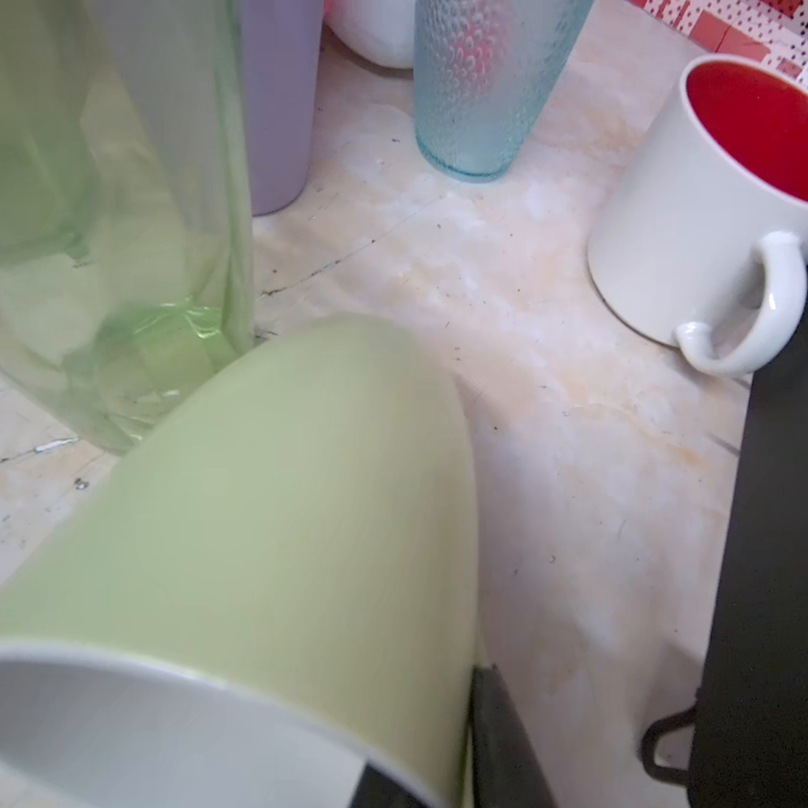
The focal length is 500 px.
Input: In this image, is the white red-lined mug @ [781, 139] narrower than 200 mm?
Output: Yes.
